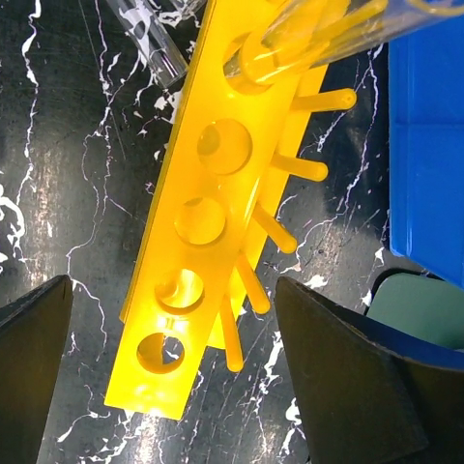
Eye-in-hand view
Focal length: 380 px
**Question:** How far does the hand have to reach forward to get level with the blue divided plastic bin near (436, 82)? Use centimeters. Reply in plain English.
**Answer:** Only counting the approach direction, the blue divided plastic bin is forward of the fingertip plane by 9.8 cm.

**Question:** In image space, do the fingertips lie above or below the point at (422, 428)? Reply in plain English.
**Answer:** In the camera image, the fingertips are above the point at (422, 428).

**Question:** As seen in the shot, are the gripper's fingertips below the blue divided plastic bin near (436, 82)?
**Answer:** Yes.

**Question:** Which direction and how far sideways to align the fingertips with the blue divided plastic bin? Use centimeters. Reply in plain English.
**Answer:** Compared with the fingertips, the blue divided plastic bin sits off to the side by 13.3 cm right.

